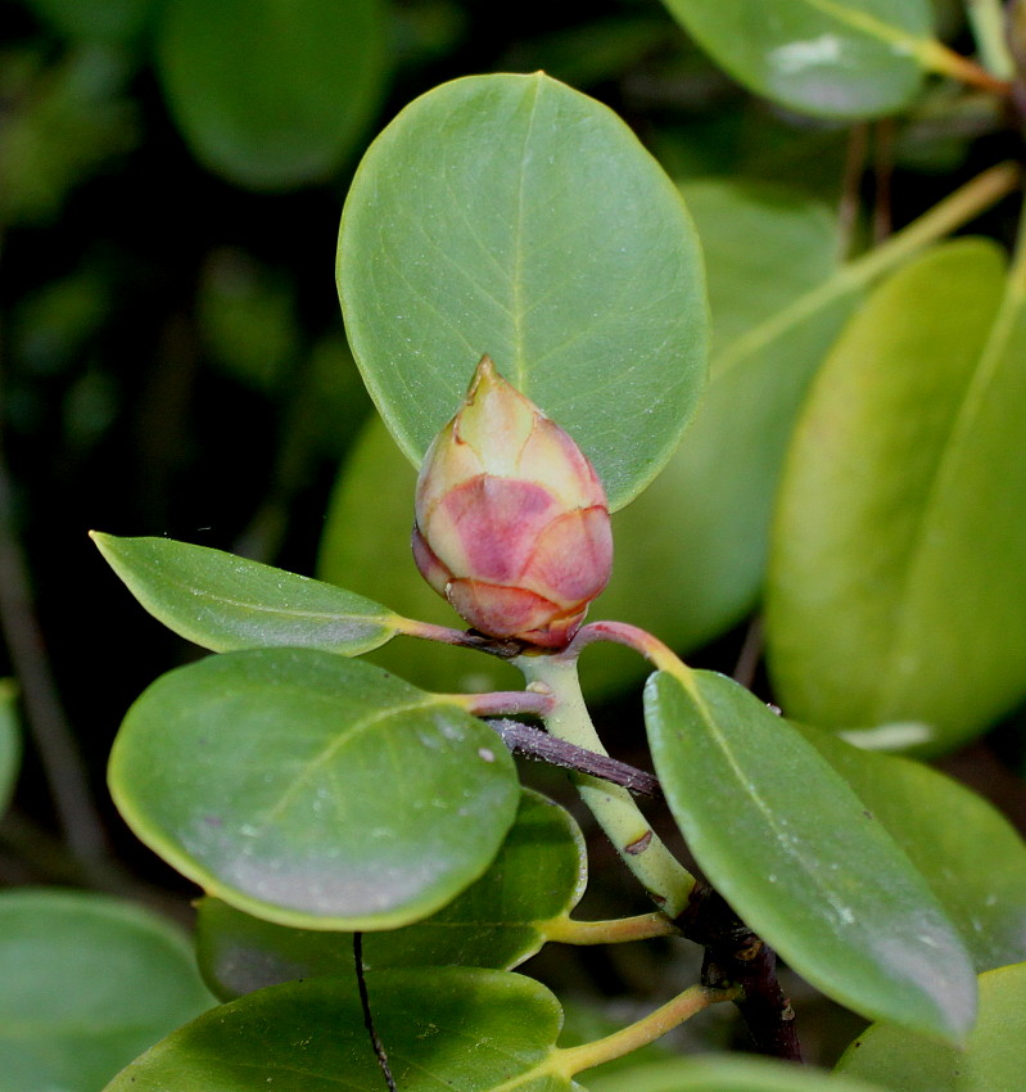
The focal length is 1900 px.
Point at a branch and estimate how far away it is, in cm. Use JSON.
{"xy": [573, 757], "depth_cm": 20.5}
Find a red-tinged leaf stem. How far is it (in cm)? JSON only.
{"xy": [504, 703], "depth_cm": 21.0}
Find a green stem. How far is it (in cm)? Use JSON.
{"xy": [606, 794], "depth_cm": 21.9}
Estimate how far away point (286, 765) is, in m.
0.19
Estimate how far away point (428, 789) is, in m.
0.19
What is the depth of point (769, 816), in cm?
20.0
